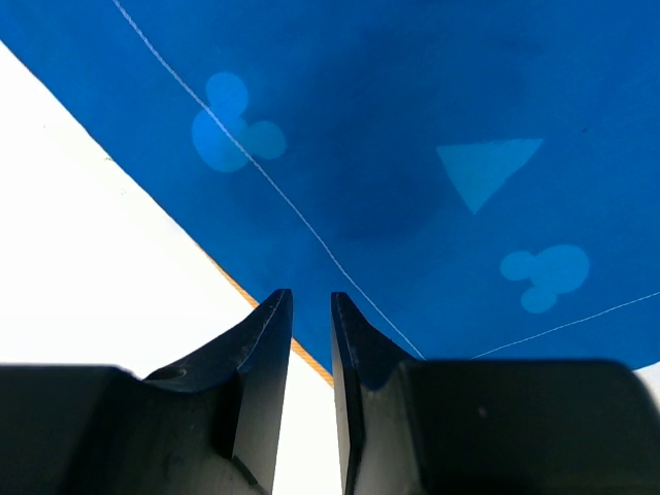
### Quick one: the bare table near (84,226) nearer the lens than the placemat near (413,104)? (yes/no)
no

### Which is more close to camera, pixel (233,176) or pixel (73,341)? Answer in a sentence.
Between pixel (233,176) and pixel (73,341), the one more in the foreground is pixel (233,176).

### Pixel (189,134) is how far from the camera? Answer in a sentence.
The camera is separated from pixel (189,134) by 15.1cm.

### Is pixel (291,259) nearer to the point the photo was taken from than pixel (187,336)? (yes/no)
yes

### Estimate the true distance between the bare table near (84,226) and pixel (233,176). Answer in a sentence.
Pixel (233,176) lies at a distance from the bare table near (84,226) of about 8.2cm.

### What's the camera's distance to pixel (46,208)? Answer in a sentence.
Pixel (46,208) has a depth from the camera of 18.2cm.

